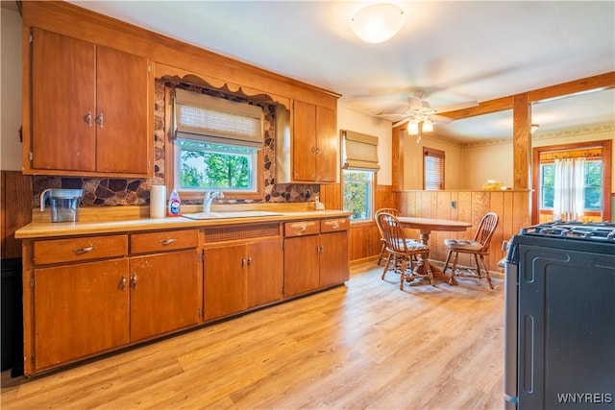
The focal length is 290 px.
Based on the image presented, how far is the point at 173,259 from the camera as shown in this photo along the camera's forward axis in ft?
7.34

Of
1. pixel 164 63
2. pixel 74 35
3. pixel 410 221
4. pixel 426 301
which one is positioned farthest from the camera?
pixel 410 221

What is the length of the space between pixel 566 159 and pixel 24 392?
831 cm

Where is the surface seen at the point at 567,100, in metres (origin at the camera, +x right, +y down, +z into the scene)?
(3.64, -1.47, 4.07)

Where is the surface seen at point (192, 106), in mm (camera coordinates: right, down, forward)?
(-1121, -966, 2836)

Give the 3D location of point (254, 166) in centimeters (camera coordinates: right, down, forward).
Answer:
(-62, -45, 340)

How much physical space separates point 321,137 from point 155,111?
6.01ft

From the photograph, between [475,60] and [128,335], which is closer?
[128,335]

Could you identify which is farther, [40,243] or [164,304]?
[164,304]

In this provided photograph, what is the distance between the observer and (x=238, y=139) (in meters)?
3.16

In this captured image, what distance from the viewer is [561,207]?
596cm

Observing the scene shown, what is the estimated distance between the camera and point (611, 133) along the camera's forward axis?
17.6 feet

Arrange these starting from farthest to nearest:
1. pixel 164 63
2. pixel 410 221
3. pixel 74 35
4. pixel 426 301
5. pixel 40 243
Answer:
1. pixel 410 221
2. pixel 426 301
3. pixel 164 63
4. pixel 74 35
5. pixel 40 243

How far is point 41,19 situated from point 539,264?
318 centimetres

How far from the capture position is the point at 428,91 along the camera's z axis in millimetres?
3725

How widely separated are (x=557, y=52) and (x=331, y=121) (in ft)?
7.57

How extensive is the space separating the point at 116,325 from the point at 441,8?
3184mm

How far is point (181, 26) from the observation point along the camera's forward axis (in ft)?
7.57

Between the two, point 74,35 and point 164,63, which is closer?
point 74,35

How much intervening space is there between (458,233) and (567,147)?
141 inches

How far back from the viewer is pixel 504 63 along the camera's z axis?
298 cm

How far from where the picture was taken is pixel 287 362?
1.96 m

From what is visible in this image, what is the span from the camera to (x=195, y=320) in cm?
235
